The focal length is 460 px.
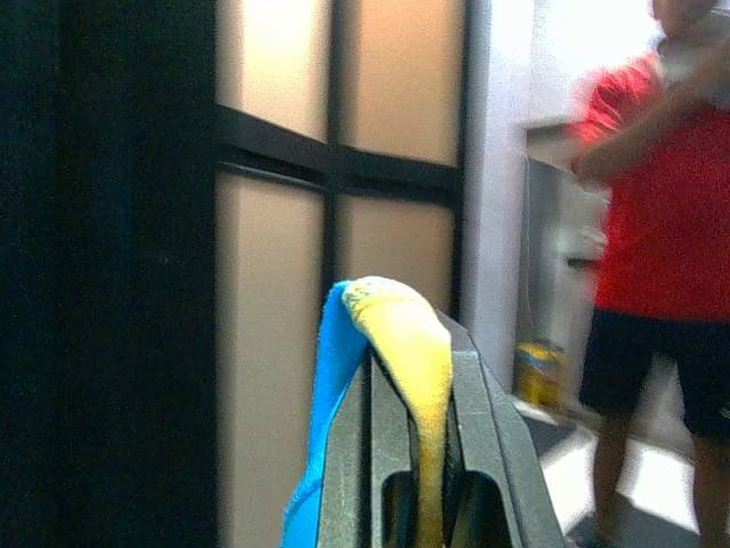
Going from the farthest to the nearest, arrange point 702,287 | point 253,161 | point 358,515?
point 702,287, point 253,161, point 358,515

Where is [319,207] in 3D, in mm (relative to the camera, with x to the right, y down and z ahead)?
(-78, -114, 844)

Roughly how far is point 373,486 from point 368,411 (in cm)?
1.4

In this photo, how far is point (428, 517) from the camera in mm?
69

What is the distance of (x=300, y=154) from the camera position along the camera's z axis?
0.815m

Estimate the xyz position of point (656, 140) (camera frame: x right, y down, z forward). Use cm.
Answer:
(59.9, -26.3, 93.9)

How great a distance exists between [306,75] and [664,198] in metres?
0.785

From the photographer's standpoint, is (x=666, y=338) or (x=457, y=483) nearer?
(x=457, y=483)

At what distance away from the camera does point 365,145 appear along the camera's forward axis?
902 mm

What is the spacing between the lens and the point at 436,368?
79 millimetres

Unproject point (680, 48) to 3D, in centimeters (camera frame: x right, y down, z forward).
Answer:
(69.5, -48.4, 100.9)

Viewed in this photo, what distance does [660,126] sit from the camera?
92.6 centimetres

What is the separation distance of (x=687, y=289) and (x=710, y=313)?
6.1 cm

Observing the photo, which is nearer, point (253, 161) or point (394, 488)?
point (394, 488)

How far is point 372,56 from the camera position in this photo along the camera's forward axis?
2.922 ft

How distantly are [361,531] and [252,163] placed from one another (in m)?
0.732

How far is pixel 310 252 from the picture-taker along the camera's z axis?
0.841 m

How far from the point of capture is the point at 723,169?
3.030 ft

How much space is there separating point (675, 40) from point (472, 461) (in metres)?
1.275

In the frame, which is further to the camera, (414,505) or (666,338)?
(666,338)

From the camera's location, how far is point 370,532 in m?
0.060

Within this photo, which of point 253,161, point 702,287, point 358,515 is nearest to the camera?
point 358,515

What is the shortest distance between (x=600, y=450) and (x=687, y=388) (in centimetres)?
25.7
